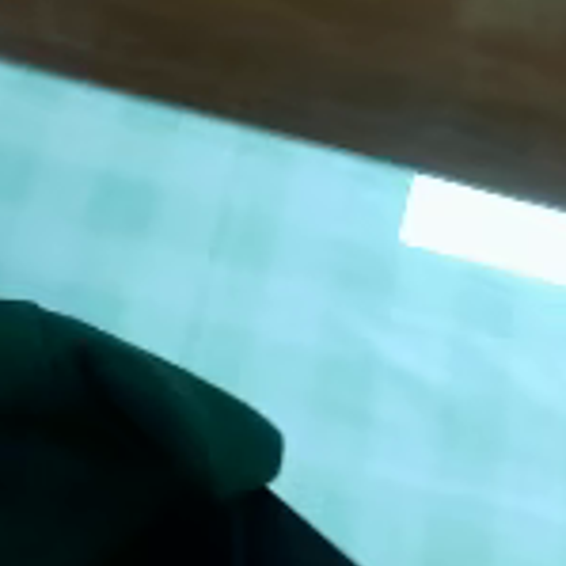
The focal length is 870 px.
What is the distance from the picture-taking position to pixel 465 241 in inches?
23.45

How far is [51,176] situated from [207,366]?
0.546 ft

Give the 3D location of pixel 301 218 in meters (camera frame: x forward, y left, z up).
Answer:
(0.583, -0.012, 0.043)

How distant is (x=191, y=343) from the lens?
529mm

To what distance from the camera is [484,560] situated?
491mm

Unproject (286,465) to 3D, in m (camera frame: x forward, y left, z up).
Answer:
(0.499, -0.002, -0.105)

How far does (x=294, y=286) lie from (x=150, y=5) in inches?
9.57

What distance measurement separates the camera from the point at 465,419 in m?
0.533

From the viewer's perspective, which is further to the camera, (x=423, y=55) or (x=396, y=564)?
(x=423, y=55)

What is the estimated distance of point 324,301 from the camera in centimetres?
55.7

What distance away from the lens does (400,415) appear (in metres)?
0.526

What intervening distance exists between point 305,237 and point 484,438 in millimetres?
169

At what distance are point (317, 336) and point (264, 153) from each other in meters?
0.139

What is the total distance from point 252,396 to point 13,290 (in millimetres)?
162

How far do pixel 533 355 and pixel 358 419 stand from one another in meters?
0.125

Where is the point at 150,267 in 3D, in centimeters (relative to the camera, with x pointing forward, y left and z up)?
(54.8, 8.4, 1.0)

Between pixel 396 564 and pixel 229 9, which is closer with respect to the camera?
pixel 396 564

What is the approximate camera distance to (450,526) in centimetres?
49.7

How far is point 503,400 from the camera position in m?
0.543

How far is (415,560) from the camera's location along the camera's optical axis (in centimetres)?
48.3
